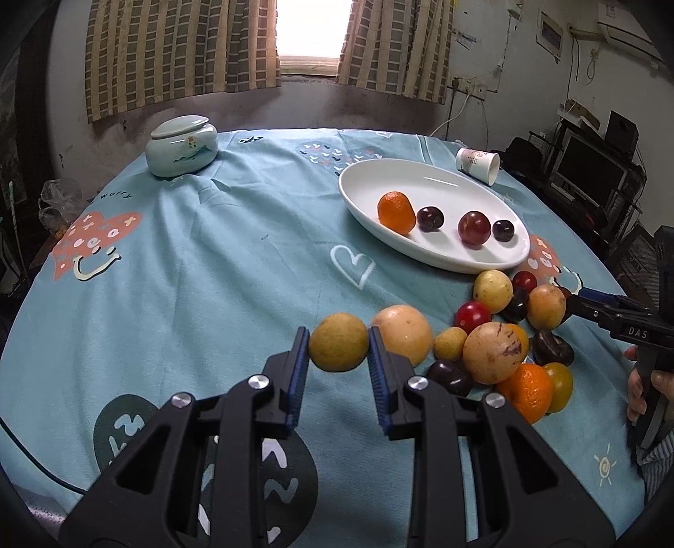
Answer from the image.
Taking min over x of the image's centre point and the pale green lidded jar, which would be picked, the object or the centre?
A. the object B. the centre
A. the object
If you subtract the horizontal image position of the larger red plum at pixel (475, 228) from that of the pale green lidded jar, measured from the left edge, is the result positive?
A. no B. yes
A. no
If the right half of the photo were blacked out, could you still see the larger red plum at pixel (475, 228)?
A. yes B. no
B. no
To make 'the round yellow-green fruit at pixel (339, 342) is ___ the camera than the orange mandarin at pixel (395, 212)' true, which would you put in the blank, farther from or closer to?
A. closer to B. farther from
A. closer to
